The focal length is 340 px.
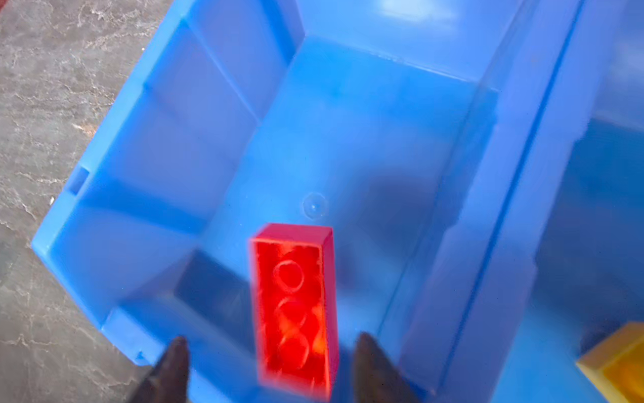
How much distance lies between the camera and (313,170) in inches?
9.13

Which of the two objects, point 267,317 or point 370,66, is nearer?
point 267,317

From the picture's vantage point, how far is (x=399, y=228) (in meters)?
0.21

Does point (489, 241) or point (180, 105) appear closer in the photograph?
point (489, 241)

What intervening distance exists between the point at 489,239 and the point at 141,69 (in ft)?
0.49

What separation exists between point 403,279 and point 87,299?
0.552 feet

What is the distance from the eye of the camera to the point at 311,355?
0.16 meters

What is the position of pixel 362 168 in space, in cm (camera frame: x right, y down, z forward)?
(2.5, -2.1, 22.7)

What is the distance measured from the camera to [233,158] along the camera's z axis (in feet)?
0.76

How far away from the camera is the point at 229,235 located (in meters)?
0.23

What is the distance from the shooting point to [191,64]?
160 millimetres

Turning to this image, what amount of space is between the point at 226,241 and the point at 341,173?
89mm

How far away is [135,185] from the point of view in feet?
0.52

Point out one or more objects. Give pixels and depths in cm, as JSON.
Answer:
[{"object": "red brick", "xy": [295, 311], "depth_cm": 15.7}]

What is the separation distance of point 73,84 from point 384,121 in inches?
11.45

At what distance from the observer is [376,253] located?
0.21 metres

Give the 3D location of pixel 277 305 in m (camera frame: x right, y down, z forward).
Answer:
(-0.021, 0.043, 0.158)

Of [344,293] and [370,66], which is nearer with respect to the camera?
[344,293]
